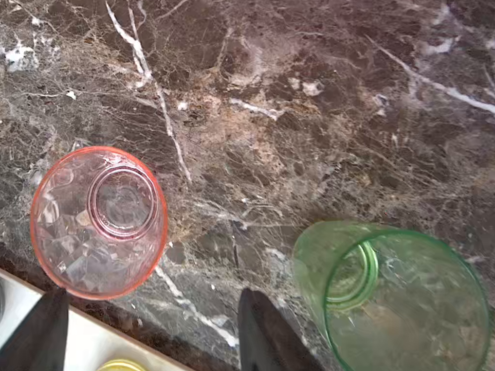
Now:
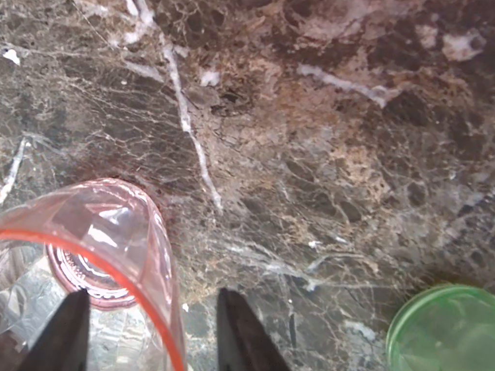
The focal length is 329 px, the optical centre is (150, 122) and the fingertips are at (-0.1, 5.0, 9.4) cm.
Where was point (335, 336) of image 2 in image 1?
[261, 259]
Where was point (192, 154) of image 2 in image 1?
[173, 148]
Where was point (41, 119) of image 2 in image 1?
[86, 130]
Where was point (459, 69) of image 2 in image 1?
[312, 100]
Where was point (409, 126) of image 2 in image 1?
[290, 130]
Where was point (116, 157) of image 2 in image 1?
[129, 151]
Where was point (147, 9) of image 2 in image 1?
[148, 69]
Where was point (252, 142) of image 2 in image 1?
[207, 141]
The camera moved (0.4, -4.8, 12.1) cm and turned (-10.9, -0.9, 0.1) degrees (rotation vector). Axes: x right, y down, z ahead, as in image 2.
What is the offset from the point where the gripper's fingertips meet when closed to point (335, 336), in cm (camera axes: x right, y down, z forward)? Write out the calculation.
Match in image 1: (261, 259)
Lens distortion: small
Without the rotation = (261, 259) rotated by (10.9, 0.9, -0.1) degrees = (260, 191)
Parallax in y = 191 - 336 = -145 px
Pixels from centre = 191 - 122 = 69 px
Depth = (focal length * move down - pixels from centre * move ahead) / parallax = (329 * (-4.8) - 69 * 12.1) / (-145) = (-1579.2 - 834.9) / (-145) = -2414.1 / (-145) = 16.6 cm
Right of the camera ~ 9.3 cm
Down from the camera ~ 10.1 cm
Offset = (right, down, depth) - fingertips = (9.3, 10.1, 16.6) - (-0.1, 5.0, 9.4) = (9.4, 5.1, 7.2) cm
Is that point where the fingertips would close? no
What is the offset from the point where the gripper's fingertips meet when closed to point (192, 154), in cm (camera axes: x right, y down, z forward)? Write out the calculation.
Match in image 1: (173, 148)
Lens distortion: small
Without the rotation = (173, 148) rotated by (10.9, 0.9, -0.1) degrees = (178, 85)
Parallax in y = 85 - 154 = -69 px
Pixels from centre = 85 - 122 = -37 px
Depth = (focal length * move down - pixels from centre * move ahead) / parallax = (329 * (-4.8) - (-37) * 12.1) / (-69) = (-1579.2 - (-447.7)) / (-69) = -1131.5 / (-69) = 16.4 cm
Right of the camera = (x - centre x) * depth / focal length = (192 - 150) * 16.4 / 329 = 2.1 cm
Down from the camera = (y - centre y) * depth / focal length = (154 - 122) * 16.4 / 329 = 1.6 cm
Offset = (right, down, depth) - fingertips = (2.1, 1.6, 16.4) - (-0.1, 5.0, 9.4) = (2.2, -3.4, 7.0) cm
Is that point where the fingertips would close? no
